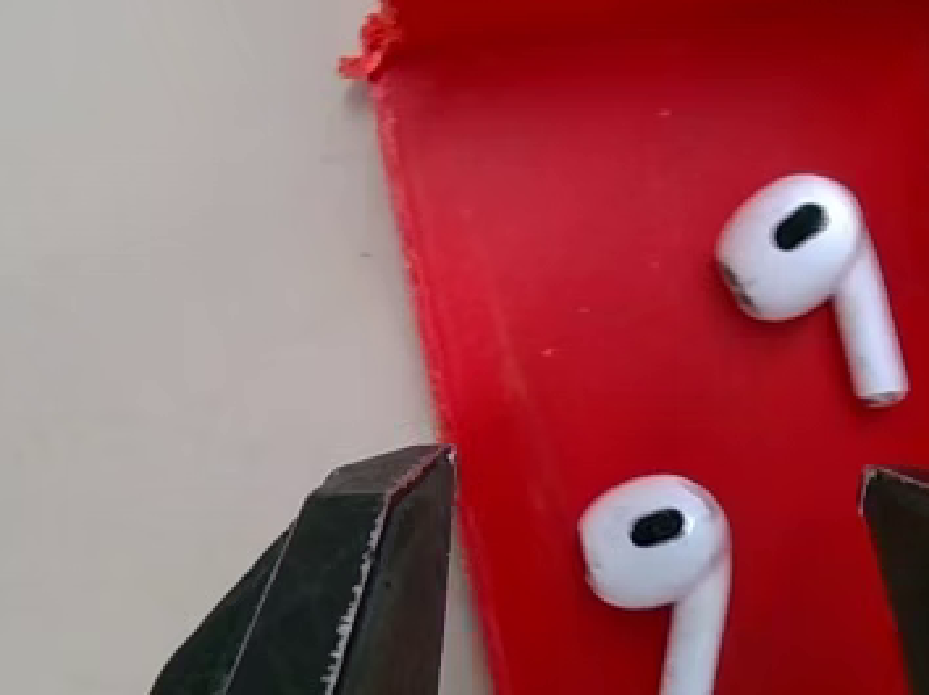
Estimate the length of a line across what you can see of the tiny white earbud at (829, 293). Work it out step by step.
Actual span ≈ 1.6 cm
Edges: (758, 317), (880, 276)
Span in the image = √((880 - 758)² + (317 - 276)²) = 129 px
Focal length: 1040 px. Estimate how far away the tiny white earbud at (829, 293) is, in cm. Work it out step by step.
Distance from the camera = focal length · actual span / span in the image = 1040 · 1.6 / 129 = 12.9 cm
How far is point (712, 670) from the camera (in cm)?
12.8
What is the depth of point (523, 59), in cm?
12.3
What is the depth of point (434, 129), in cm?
12.3
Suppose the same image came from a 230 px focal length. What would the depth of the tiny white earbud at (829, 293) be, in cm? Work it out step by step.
Distance from the camera = focal length · actual span / span in the image = 230 · 1.6 / 129 = 2.9 cm
